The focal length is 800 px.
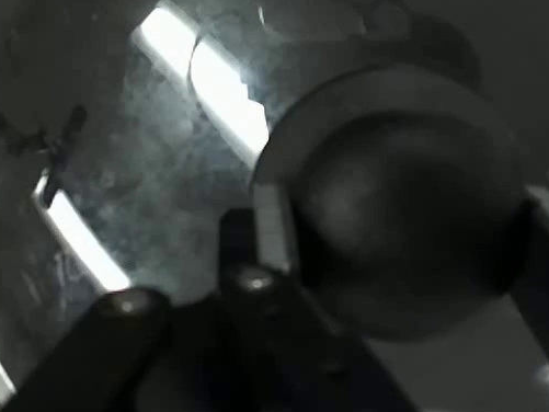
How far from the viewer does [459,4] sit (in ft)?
0.627

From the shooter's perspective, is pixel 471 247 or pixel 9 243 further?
pixel 9 243

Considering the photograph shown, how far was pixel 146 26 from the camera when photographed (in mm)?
192

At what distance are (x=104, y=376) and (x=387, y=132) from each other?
2.85 inches

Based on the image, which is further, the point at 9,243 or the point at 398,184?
the point at 9,243

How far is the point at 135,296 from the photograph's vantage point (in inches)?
4.65

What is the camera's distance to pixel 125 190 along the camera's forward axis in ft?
0.642

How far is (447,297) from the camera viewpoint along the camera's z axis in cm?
15.1

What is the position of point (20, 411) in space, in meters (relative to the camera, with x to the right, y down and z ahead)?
(-0.030, 0.024, 0.097)

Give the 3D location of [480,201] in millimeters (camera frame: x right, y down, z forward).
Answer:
(38, -1, 149)

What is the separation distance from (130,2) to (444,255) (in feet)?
0.321

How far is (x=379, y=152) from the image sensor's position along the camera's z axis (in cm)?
14.9

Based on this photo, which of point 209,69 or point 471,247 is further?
point 209,69

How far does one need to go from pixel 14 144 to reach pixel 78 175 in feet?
0.059

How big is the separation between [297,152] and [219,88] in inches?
1.73

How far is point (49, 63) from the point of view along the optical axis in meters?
0.194

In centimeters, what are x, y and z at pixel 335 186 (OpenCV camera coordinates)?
(1.1, -0.4, 15.0)

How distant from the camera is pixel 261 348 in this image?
108 mm

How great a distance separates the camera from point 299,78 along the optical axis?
19.0 cm

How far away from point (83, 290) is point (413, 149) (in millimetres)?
97
